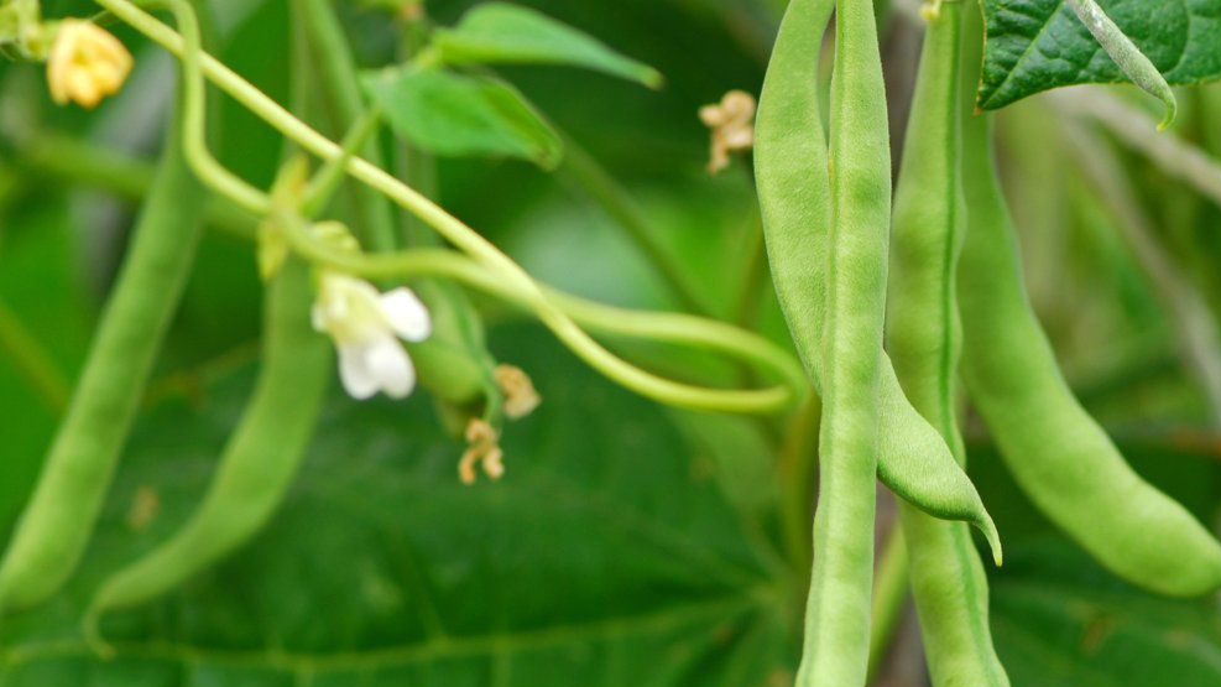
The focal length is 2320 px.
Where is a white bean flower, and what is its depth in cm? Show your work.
Position in the image: (371, 333)
Endpoints: (334, 272), (407, 395)
Apparent span = √((407 − 334)² + (395 − 272)²) = 143 px
True span ≈ 2.7 cm
Depth = focal length × true span ÷ apparent span = 2320 × 2.7 ÷ 143 = 43.8 cm
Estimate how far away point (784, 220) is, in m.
0.400
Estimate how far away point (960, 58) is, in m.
0.421
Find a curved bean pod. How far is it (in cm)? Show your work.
Position in the image: (1058, 420)
Endpoints: (969, 123), (1167, 594)
Apparent span = √((1167 − 969)² + (594 − 123)²) = 511 px
True span ≈ 9.7 cm
Depth = focal length × true span ÷ apparent span = 2320 × 9.7 ÷ 511 = 44.0 cm
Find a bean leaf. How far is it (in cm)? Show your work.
Position in the image: (463, 115)
Endpoints: (365, 86), (561, 145)
Apparent span = √((561 − 365)² + (145 − 86)²) = 205 px
True span ≈ 4.1 cm
Depth = focal length × true span ÷ apparent span = 2320 × 4.1 ÷ 205 = 46.4 cm
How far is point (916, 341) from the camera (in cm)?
41.9
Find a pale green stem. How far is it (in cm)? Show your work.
Position in the image: (585, 318)
Endpoints: (275, 219), (803, 389)
Apparent span = √((803 − 275)² + (389 − 219)²) = 555 px
True span ≈ 11.4 cm
Depth = focal length × true span ÷ apparent span = 2320 × 11.4 ÷ 555 = 47.7 cm
